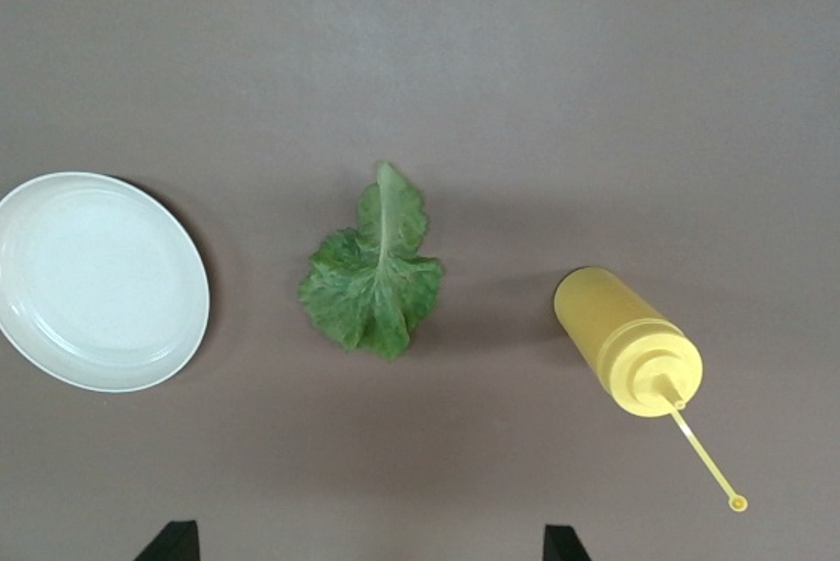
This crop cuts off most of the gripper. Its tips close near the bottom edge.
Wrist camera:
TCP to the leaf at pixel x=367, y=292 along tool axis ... 363 millimetres.
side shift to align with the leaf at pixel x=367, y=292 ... 28 millimetres left.
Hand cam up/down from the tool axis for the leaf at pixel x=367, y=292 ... Up.
